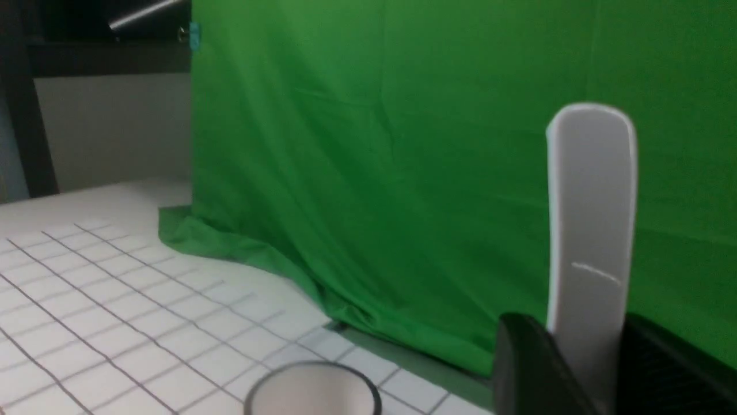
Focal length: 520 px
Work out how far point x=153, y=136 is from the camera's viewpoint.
5 ft
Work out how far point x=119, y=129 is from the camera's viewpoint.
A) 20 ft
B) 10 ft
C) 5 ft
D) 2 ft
C
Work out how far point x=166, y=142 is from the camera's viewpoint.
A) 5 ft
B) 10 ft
A
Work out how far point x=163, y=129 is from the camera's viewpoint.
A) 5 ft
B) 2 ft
A
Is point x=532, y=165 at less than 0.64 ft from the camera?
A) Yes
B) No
B
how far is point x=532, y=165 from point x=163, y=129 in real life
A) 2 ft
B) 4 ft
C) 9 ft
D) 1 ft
B
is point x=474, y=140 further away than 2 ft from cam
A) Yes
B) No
B
